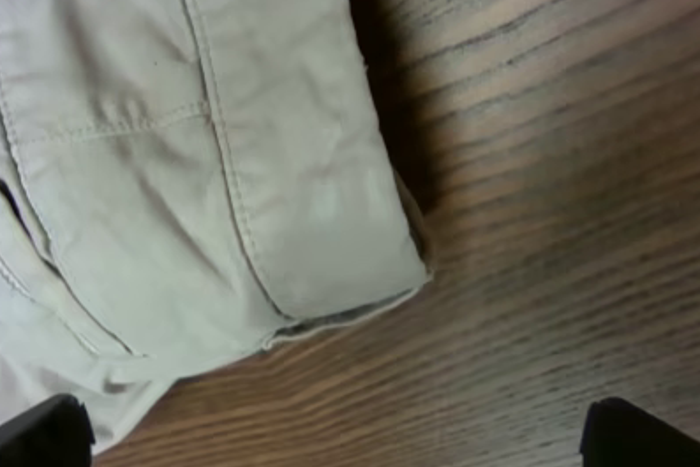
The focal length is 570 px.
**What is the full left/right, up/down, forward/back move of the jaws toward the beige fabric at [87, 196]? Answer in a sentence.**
To land the fingertips on the beige fabric, translate the gripper 0.078 m to the left, 0.003 m up and 0.092 m forward.

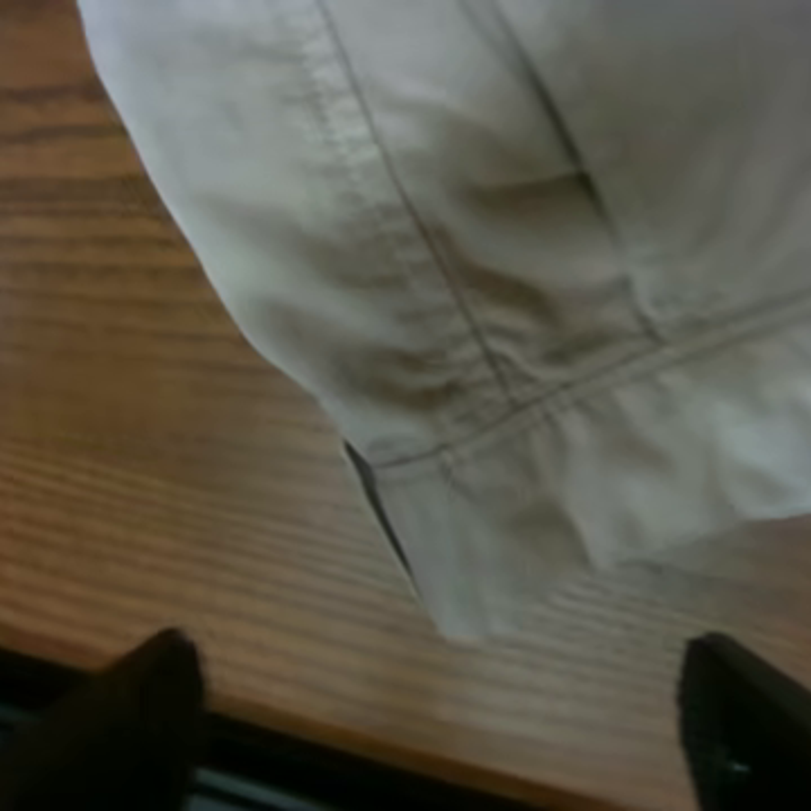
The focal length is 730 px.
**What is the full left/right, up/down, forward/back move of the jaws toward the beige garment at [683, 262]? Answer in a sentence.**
To land the fingertips on the beige garment, translate the gripper 0.043 m to the right, 0.040 m up and 0.055 m forward.

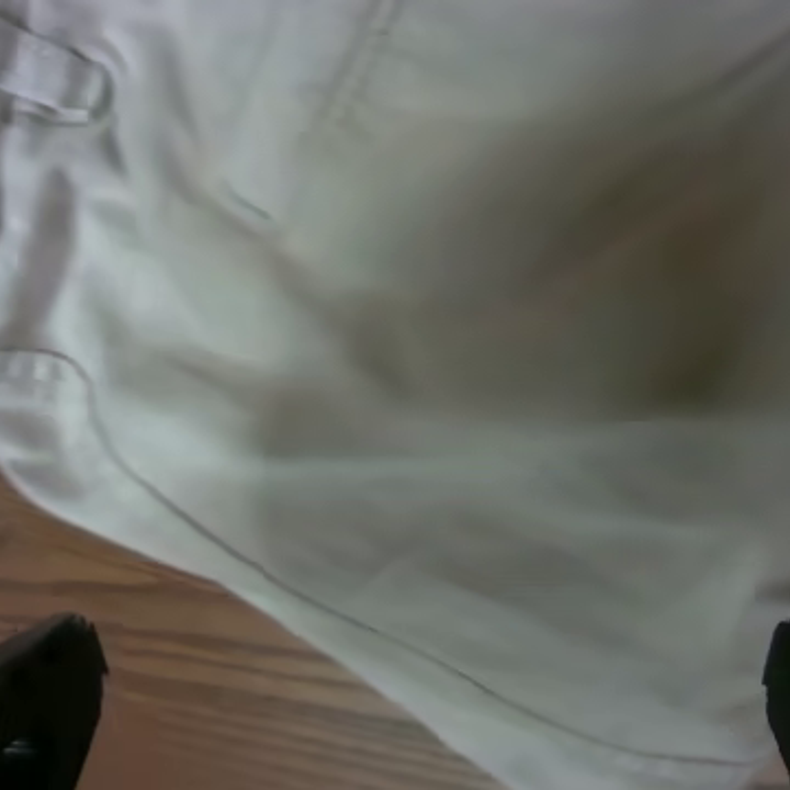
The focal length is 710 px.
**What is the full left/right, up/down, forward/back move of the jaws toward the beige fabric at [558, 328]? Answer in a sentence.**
To land the fingertips on the beige fabric, translate the gripper 0.033 m to the right, 0.008 m up and 0.107 m forward.

